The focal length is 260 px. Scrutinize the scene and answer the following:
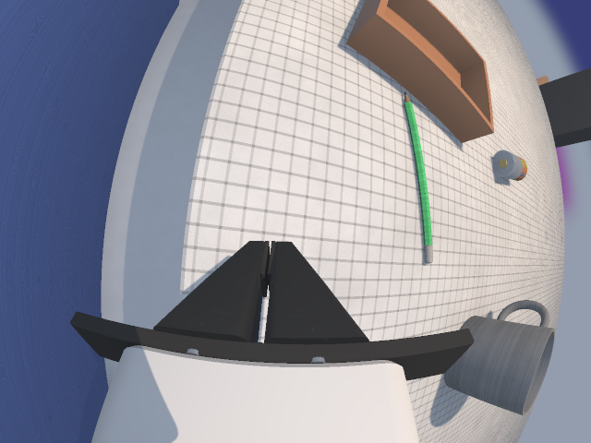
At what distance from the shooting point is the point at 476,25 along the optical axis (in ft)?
1.080

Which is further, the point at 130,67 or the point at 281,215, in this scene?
the point at 130,67

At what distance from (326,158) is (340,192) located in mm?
22

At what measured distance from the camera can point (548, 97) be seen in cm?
78.9

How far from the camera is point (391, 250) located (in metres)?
0.169

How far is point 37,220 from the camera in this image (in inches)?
13.53

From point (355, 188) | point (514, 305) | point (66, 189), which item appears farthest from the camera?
point (66, 189)

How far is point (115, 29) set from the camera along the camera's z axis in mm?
458

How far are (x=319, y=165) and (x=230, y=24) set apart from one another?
1375mm

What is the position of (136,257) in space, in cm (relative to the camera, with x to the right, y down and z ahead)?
(-60.2, 13.8, 84.6)

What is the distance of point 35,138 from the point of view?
292mm

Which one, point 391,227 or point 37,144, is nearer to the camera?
point 391,227

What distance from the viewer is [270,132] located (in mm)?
140

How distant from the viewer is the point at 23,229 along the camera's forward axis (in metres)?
0.294

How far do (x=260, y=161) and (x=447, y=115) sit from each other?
0.597 feet

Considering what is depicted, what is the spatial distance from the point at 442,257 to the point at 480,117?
0.130m

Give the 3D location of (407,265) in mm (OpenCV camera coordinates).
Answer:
(82, 32, 175)
